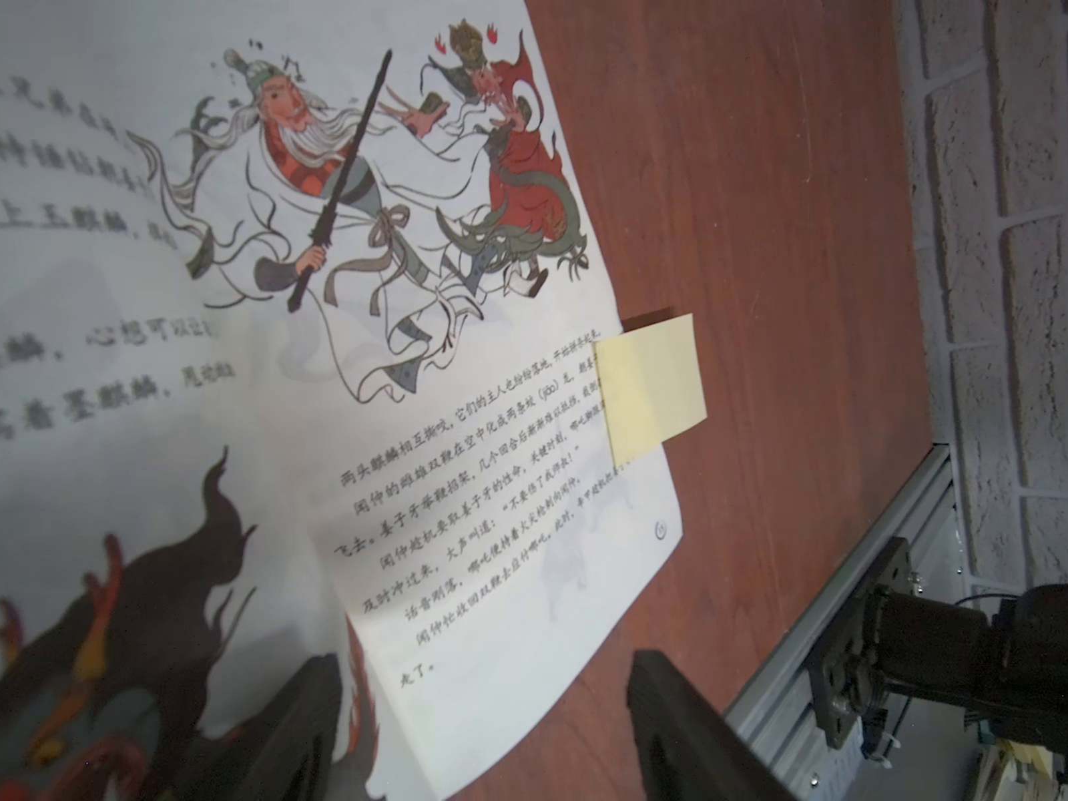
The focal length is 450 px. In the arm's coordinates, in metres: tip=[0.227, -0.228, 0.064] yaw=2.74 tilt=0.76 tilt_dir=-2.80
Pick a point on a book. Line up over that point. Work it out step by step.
Book: at (482, 554)
Spot straight below the gripper: (393, 581)
Error right in the picture ~ 0.032 m
Error up in the picture ~ 0.003 m
Picture right, in the arm's axes = (cos(yaw), sin(yaw)) = (cos(2.74), sin(2.74)) = (-0.920, 0.391)
Picture up, in the arm's axes = (-sin(yaw), cos(yaw)) = (-0.391, -0.920)
Move = error right * picture right + error up * picture up = 0.032 * (-0.920, 0.391) + 0.003 * (-0.391, -0.920) = (-0.031, 0.010) m
Goal = tip + move = (0.227, -0.228) + (-0.031, 0.010) = (0.196, -0.218) m
Distance to move = sqrt((-0.031)**2 + 0.010**2) = 0.033 m
Lined up already (within 0.02 m)? 0.033 >= 0.02, so no
